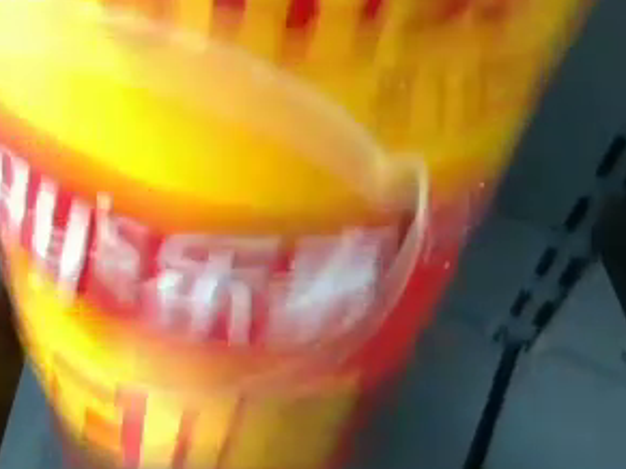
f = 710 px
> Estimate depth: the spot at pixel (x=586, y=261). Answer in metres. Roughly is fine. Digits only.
0.22
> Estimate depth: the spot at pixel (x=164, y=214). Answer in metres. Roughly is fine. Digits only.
0.07
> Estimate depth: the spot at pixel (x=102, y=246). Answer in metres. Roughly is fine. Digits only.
0.07
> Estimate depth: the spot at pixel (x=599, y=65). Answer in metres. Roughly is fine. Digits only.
0.18
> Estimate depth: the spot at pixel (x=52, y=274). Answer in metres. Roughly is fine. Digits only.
0.08
